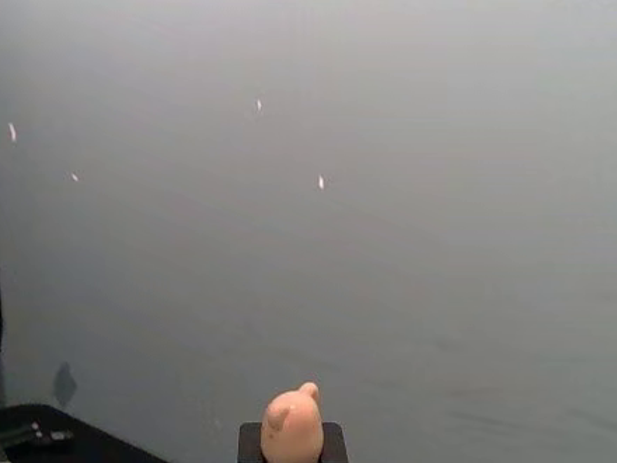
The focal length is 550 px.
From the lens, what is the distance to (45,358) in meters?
0.870

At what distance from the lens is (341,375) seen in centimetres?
54.6

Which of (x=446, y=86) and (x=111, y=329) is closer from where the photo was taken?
(x=446, y=86)

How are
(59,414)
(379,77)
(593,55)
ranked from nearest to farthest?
1. (593,55)
2. (379,77)
3. (59,414)

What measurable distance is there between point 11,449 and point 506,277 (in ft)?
1.391

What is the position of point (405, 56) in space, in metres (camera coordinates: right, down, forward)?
(0.084, -0.152, 0.499)

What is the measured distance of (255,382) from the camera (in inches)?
24.01

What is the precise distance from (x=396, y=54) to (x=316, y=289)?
233 mm

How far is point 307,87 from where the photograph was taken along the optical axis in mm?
559

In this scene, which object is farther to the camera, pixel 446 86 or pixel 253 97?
pixel 253 97

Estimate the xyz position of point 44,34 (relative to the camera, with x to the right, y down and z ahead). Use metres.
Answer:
(-0.404, -0.302, 0.828)

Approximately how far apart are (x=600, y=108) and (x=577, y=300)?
141 mm

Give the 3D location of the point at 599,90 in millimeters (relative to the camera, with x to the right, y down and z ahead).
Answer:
(207, -100, 416)

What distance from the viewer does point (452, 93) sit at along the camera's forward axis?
0.478m

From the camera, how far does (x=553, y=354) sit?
43.7 cm

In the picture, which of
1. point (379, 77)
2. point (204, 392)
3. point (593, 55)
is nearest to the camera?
point (593, 55)

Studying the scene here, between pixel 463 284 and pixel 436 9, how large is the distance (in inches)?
9.15

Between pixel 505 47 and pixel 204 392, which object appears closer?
pixel 505 47

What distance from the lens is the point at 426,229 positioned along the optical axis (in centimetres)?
49.2

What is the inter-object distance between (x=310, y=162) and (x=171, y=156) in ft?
0.676

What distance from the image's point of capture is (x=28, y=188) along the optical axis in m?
0.872

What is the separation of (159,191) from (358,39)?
0.312 metres

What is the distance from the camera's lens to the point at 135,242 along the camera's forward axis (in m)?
0.722
